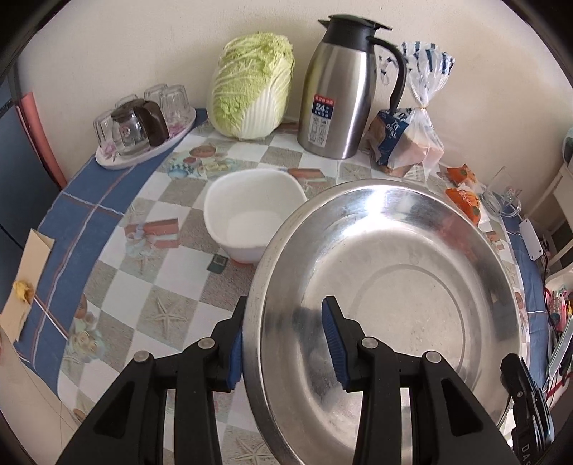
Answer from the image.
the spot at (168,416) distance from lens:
0.150 meters
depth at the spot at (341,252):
0.157 meters
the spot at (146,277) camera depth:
0.229 meters
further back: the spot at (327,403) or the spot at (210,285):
The spot at (210,285)
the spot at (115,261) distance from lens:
0.234 meters
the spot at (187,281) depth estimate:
0.234 meters
